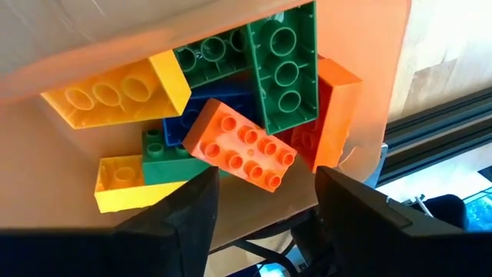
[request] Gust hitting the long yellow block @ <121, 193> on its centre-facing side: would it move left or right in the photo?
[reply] left
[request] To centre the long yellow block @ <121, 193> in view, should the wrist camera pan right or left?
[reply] left
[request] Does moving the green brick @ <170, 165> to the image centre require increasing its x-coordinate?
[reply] yes
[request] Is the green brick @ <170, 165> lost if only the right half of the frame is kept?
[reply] yes
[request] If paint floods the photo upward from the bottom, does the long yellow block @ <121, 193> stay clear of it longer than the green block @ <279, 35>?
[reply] no
